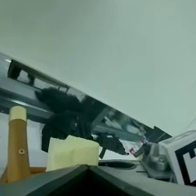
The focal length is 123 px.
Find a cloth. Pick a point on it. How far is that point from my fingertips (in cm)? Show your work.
Where the fingertips would meet: pixel (93, 163), depth: about 11.0 cm
Cloth: pixel (72, 150), depth: about 17.7 cm
Forward = object depth - fingertip depth = 17.7 - 11.0 = 6.7 cm
Right of the fingertips: about -2.7 cm
Down from the fingertips: about 1.2 cm
Distance = sqrt(forward^2 + right^2 + down^2) = sqrt(6.7^2 + (-2.7)^2 + 1.2^2) = 7.3 cm
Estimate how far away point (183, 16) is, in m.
0.543
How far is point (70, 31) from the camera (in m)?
0.438
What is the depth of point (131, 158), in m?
1.259
